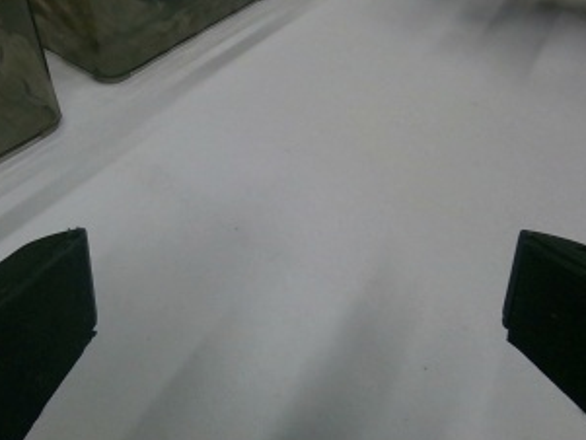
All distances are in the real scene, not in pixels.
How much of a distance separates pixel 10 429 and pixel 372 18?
0.303 m

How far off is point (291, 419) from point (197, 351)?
0.113ft

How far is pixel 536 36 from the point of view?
31.5cm

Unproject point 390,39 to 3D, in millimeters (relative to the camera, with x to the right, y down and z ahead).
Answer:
(62, -116, 276)

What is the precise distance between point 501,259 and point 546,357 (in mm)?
106

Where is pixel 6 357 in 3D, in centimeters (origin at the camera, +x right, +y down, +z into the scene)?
(-4.2, 2.0, 5.9)

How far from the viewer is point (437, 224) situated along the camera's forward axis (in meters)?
0.183

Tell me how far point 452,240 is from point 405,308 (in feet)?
0.138

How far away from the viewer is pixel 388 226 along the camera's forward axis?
178 mm

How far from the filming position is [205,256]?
0.499 ft

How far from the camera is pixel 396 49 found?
271 millimetres

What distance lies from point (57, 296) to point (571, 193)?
225 mm

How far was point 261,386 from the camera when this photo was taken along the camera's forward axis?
12.8 centimetres

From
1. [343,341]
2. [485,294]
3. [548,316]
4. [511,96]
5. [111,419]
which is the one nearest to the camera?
[548,316]

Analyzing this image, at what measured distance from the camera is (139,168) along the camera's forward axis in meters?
0.172

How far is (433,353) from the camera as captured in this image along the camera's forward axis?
14.6 centimetres

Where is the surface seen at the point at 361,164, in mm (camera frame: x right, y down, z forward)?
(31, -26, 198)

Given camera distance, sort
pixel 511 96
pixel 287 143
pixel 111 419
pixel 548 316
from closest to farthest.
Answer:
pixel 548 316 → pixel 111 419 → pixel 287 143 → pixel 511 96

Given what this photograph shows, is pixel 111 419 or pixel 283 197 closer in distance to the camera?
pixel 111 419

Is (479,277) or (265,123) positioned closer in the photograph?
(479,277)

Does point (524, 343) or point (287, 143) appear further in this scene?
point (287, 143)

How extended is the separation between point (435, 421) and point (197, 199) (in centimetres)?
11.3

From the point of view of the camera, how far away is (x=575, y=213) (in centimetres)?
20.4
